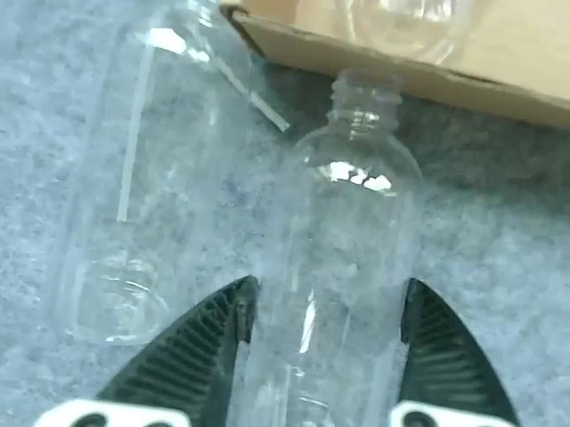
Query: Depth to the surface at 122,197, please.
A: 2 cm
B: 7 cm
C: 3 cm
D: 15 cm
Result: D
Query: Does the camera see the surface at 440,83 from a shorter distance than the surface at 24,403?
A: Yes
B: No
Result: A
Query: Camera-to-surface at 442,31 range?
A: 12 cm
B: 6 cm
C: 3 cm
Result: A
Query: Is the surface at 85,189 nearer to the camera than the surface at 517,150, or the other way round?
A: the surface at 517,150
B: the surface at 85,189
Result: A
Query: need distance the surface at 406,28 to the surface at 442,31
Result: 1 cm
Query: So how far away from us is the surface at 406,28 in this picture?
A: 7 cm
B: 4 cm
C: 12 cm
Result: C
